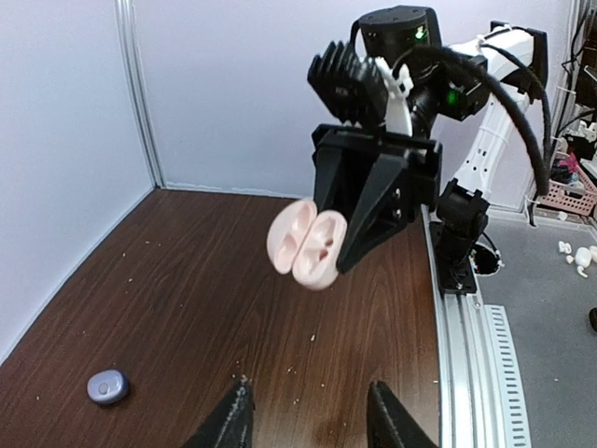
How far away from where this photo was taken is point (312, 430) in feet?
1.067

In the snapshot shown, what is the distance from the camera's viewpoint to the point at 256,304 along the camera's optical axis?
48.5 centimetres

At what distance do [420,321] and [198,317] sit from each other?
344mm

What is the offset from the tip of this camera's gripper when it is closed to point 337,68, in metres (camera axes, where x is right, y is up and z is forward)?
(0.014, 0.137, 0.051)

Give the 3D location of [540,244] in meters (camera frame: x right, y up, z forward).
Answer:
(0.527, -0.023, 0.574)

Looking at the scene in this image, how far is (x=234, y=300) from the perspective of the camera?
49.2 centimetres

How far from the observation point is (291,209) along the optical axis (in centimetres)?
19.0

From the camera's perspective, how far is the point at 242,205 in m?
0.717

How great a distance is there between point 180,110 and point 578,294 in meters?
0.995

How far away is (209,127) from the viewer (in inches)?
28.74

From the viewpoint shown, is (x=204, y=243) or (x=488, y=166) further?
(x=204, y=243)

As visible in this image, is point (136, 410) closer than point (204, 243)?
Yes

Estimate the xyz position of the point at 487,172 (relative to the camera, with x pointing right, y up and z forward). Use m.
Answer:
(0.285, 0.097, 0.434)

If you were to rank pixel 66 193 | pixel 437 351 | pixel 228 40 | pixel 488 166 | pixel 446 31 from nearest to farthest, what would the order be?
pixel 437 351, pixel 488 166, pixel 446 31, pixel 66 193, pixel 228 40

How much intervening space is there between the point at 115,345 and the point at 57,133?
1.447 ft

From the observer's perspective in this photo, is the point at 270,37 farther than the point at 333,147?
Yes

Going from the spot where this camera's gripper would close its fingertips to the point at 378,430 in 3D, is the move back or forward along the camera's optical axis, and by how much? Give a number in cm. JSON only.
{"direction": "back", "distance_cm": 1.7}

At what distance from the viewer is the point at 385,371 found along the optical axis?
1.265 feet

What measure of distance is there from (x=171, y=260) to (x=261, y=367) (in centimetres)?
29.4

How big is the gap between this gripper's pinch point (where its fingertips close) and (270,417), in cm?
30.3

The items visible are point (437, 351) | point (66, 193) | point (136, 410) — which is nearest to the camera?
point (136, 410)

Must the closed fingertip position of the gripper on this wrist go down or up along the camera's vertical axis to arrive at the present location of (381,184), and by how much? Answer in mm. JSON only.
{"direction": "up", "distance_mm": 84}

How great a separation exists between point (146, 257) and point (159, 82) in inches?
17.54

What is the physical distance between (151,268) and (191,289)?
11.3 centimetres

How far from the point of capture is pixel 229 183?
2.680 feet

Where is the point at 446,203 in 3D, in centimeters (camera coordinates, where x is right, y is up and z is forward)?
(22.6, 5.0, 47.3)

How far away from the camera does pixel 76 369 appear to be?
368 millimetres
